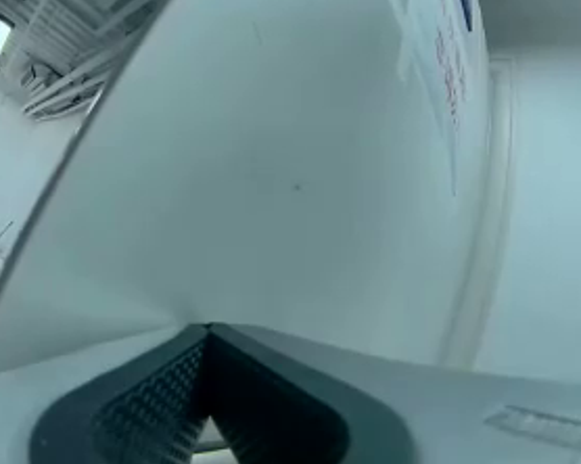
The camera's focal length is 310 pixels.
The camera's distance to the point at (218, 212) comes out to 11.1 centimeters.
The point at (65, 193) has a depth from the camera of 6.0 centimeters.
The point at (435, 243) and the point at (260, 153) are 31.0 centimeters apart.
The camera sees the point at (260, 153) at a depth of 12.0 centimeters.
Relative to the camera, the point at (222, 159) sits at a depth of 10.8 centimeters.
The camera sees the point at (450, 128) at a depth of 37.2 centimeters.
